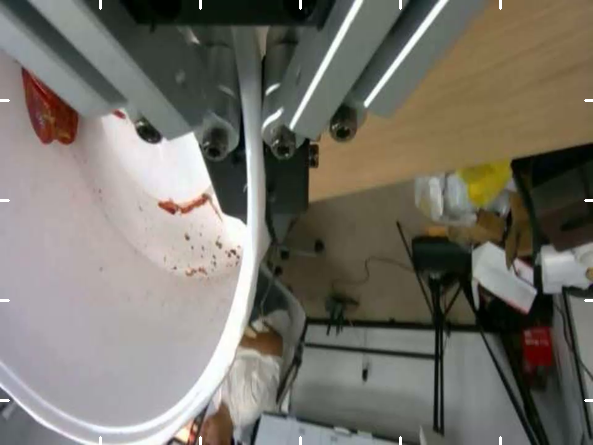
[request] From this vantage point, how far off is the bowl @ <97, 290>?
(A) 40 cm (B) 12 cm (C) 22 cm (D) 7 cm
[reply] C
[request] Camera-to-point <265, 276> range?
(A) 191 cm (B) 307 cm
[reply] A
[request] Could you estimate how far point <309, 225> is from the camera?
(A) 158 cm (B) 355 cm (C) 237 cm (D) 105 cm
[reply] C
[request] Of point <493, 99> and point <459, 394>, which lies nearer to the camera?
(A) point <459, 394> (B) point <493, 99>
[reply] B
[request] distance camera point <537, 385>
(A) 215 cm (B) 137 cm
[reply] A
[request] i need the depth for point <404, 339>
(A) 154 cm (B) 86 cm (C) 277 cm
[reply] C
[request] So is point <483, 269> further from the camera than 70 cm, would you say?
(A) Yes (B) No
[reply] A
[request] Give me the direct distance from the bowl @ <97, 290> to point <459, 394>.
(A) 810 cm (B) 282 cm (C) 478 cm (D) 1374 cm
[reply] B
